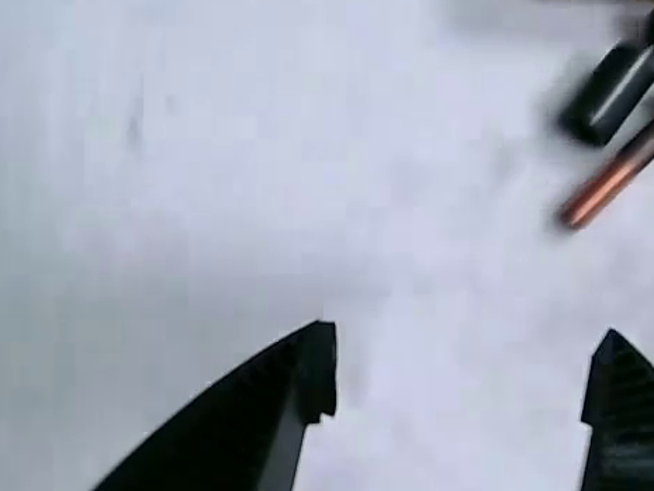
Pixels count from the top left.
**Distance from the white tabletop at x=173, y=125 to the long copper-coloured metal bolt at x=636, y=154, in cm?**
I'd say 15.3 cm.

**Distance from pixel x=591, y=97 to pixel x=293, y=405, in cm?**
I'd say 15.4 cm.

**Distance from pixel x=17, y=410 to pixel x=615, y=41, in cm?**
I'd say 23.2 cm.

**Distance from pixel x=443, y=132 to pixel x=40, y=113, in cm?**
I'd say 13.6 cm.

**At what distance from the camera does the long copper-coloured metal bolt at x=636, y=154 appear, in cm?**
Looks like 20.2 cm.

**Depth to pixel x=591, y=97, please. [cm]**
20.7 cm.

